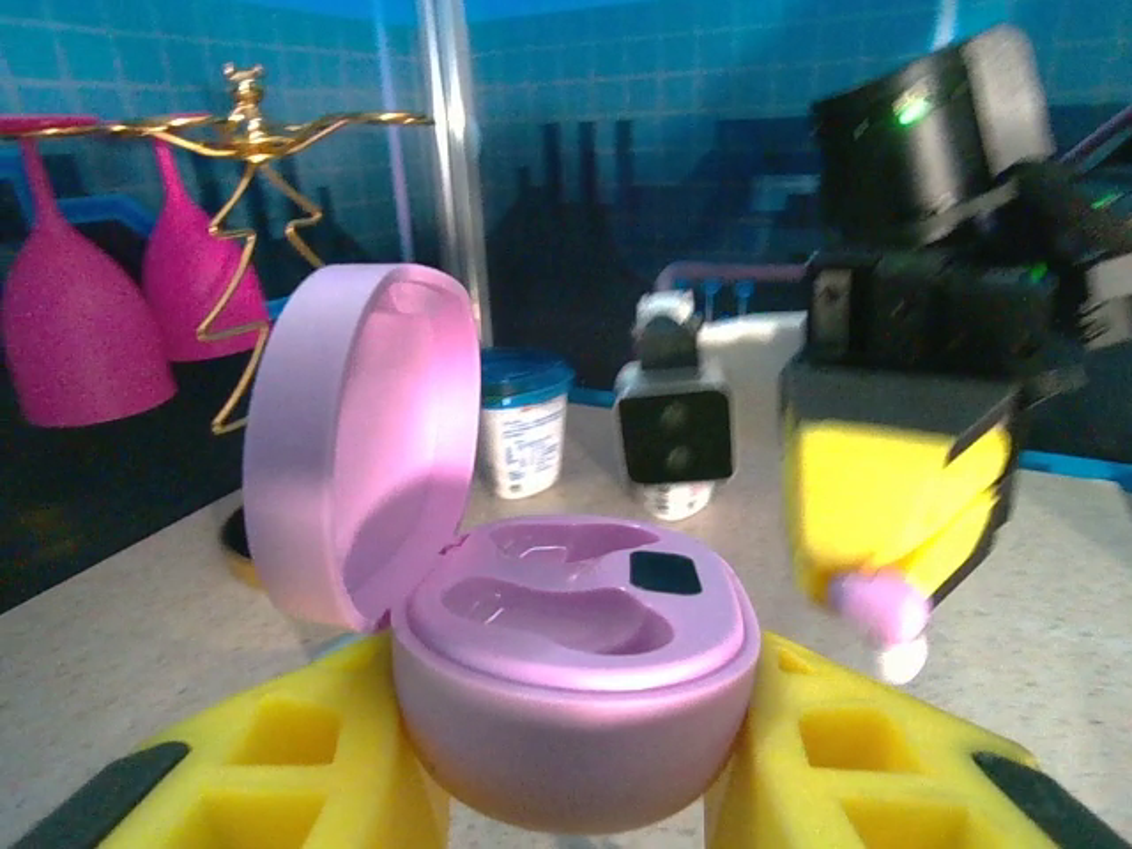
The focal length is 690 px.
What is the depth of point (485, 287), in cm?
86.0
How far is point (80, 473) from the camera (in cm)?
50.5
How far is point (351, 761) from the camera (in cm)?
5.6
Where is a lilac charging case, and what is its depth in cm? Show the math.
Pixel: (575, 653)
Endpoints: (269, 345), (699, 795)
Span in pixels = sqrt((699 - 269)**2 + (795 - 345)**2) = 622 px
True span ~ 5.7 cm
Distance from the camera = focal length * true span / span in pixels = 690 * 5.7 / 622 = 6.3 cm
